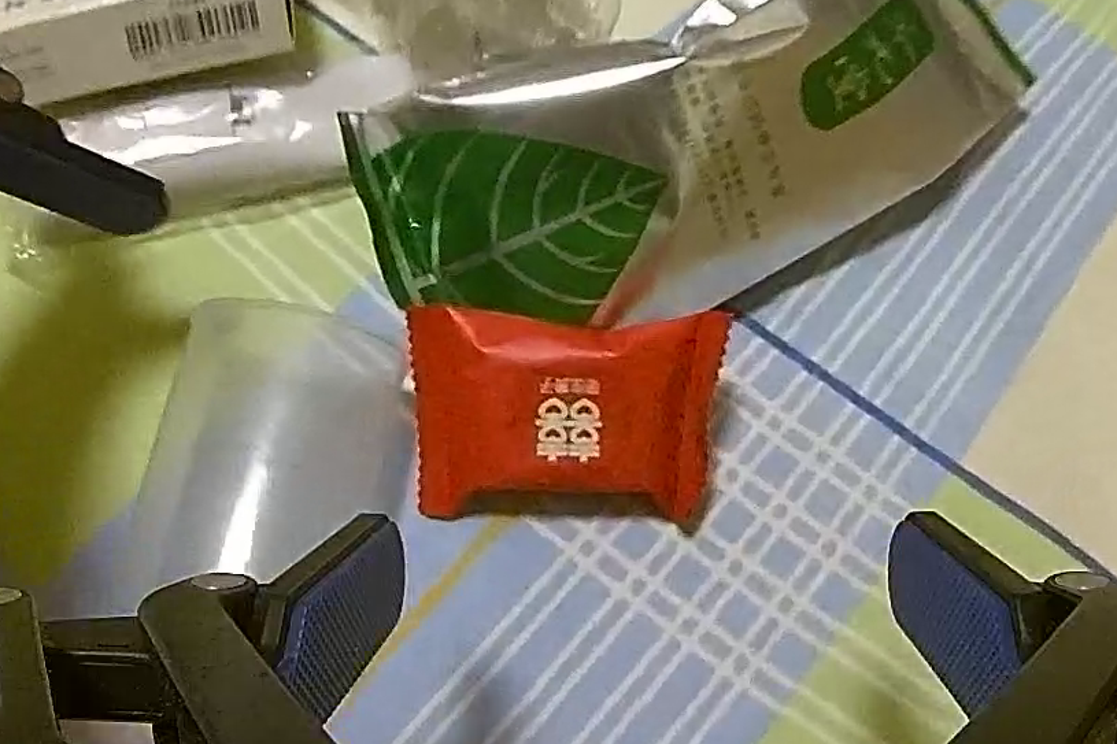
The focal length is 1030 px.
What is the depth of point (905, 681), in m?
0.215
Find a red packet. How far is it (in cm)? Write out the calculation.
Position in the image: (520, 402)
Edge pixels: (416, 413), (709, 419)
Size in pixels = sqrt((709 - 416)**2 + (419 - 413)**2) = 293 px
Real size ~ 6.5 cm
Distance from the camera = focal length * real size / size in pixels = 1030 * 6.5 / 293 = 22.8 cm
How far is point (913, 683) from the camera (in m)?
0.215
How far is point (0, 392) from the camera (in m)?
0.230
